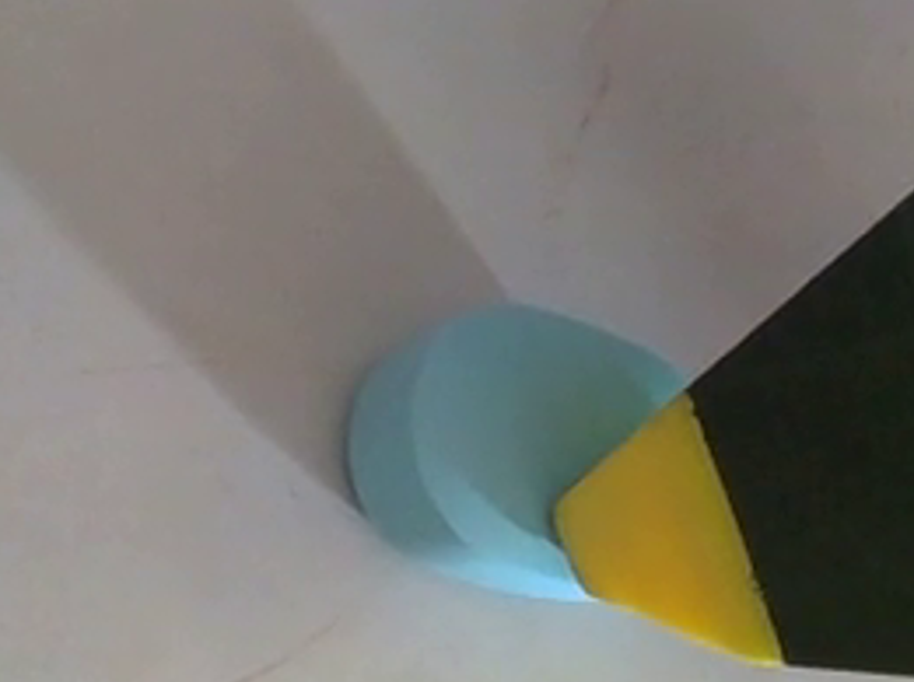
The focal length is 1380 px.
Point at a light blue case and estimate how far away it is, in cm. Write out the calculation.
Location: (467, 456)
Edges: (437, 567), (552, 312)
Span in the image = √((552 - 437)² + (567 - 312)²) = 280 px
Physical span ≈ 4.1 cm
Distance = focal length · physical span / span in the image = 1380 · 4.1 / 280 = 20.2 cm
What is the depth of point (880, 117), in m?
0.304
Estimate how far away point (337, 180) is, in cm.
21.6
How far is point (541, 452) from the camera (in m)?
0.199
